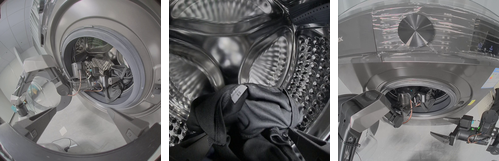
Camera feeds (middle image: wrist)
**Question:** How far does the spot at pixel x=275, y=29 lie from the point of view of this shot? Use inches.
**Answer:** 8.1 inches.

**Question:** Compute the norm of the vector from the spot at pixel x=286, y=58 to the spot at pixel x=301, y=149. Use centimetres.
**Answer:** 30.8 centimetres.

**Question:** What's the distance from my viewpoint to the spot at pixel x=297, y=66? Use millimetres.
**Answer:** 256 millimetres.

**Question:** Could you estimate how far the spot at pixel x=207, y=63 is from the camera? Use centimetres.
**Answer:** 16.4 centimetres.

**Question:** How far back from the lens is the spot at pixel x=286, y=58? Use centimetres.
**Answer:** 29.1 centimetres.

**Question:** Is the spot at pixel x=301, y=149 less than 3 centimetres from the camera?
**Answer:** No.

